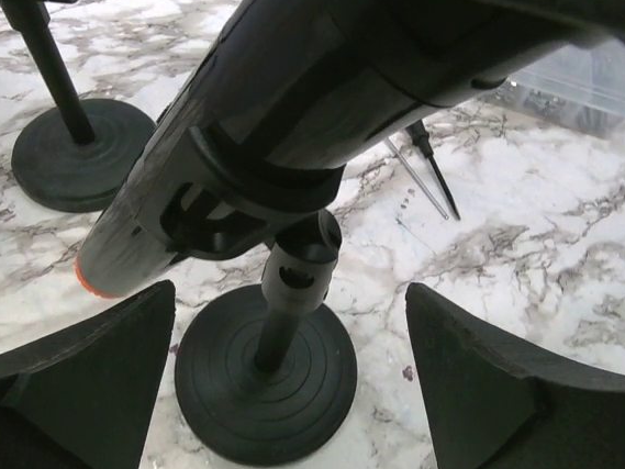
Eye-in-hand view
depth margin pixel <64, 125> over pixel <81, 293>: 0.050 meters
depth margin pixel <235, 84> over pixel <392, 38>: 0.021 meters
depth margin pixel <122, 176> over pixel <356, 21>: 0.258 meters
depth of pixel <481, 365>: 0.086 meters
